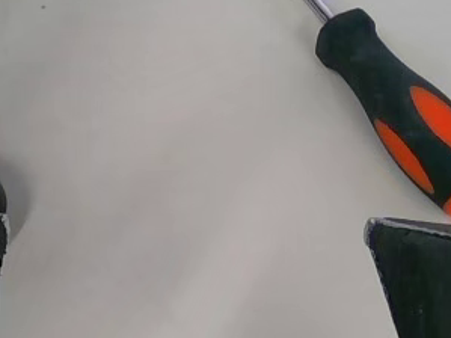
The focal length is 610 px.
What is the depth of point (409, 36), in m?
0.242
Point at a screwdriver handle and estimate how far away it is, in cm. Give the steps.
Pixel: (436, 145)
Endpoints: (382, 143), (437, 89)
Span in pixels = √((437 - 382)² + (143 - 89)²) = 77 px
True span ≈ 2.6 cm
Depth = focal length × true span / span in pixels = 610 × 2.6 / 77 = 20.6 cm
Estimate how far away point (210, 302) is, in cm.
19.9
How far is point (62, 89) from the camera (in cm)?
24.5
